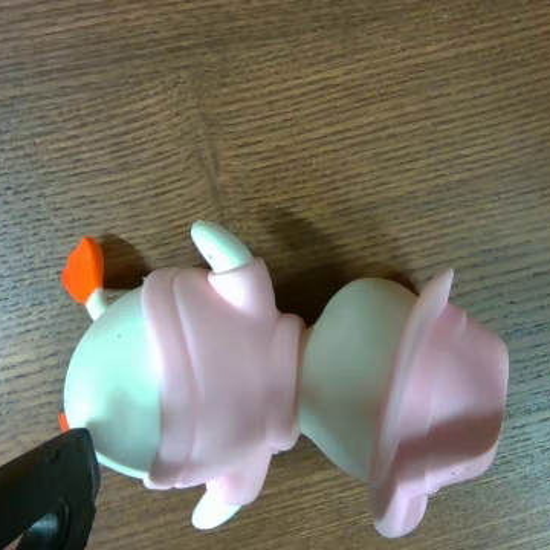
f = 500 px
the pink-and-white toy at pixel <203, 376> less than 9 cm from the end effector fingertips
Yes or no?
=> Yes
